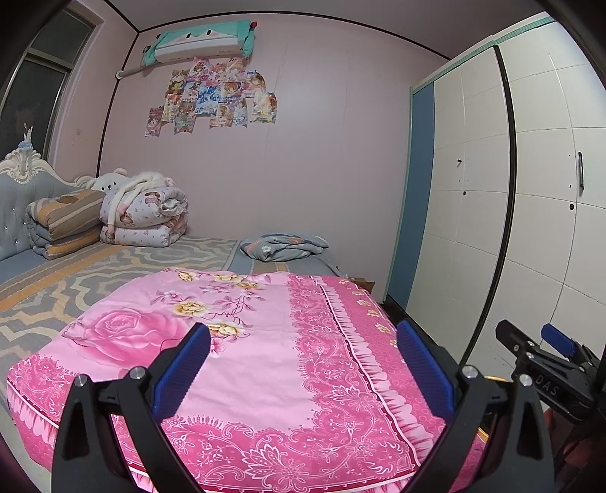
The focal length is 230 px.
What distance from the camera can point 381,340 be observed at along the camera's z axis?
56.6 centimetres

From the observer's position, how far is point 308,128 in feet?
5.478

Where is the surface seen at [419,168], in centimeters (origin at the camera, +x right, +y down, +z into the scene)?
(92.9, -71.6, 160.0)

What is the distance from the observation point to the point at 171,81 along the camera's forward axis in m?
1.420

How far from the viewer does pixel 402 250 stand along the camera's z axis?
6.075 ft

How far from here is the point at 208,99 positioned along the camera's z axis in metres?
1.530

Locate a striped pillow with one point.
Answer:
[64, 220]

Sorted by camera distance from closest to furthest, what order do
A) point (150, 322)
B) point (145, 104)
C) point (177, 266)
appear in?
point (150, 322) → point (177, 266) → point (145, 104)

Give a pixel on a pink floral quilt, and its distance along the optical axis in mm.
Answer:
(242, 342), 499 mm

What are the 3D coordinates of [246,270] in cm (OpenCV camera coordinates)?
(-28.5, 6.1, 116.0)

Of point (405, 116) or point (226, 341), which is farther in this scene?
point (405, 116)

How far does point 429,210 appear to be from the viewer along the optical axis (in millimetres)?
1470

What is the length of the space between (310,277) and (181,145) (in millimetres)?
1589

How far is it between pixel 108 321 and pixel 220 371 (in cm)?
33.5

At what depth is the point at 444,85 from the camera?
43.52 inches

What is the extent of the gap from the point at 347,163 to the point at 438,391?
1910 mm

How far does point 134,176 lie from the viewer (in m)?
1.306

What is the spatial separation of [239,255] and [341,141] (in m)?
1.206

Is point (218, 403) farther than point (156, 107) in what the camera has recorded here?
No
